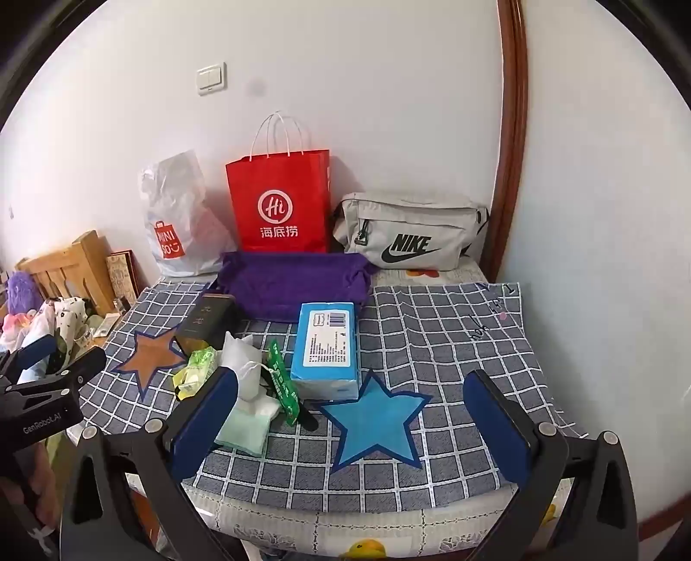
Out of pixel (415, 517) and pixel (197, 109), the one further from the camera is pixel (197, 109).
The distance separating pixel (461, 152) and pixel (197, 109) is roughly 73 cm.
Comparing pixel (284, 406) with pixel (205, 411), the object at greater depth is pixel (284, 406).
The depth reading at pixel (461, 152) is 60 cm.
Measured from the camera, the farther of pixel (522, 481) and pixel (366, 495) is pixel (366, 495).
